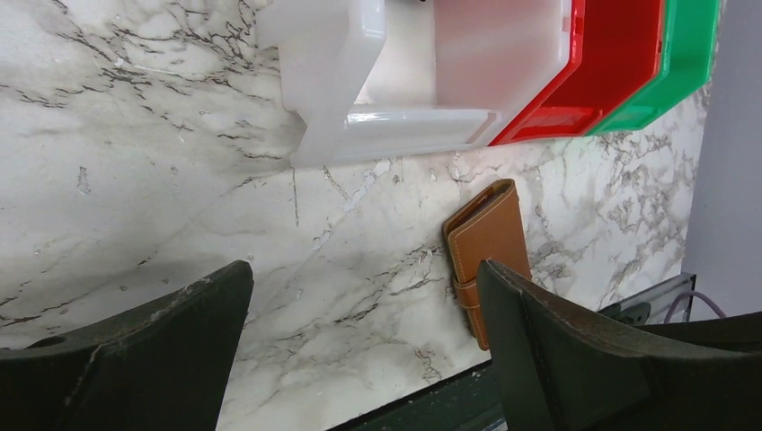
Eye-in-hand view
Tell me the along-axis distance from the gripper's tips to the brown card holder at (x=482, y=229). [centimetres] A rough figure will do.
About 8 centimetres
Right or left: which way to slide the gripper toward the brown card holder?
Right
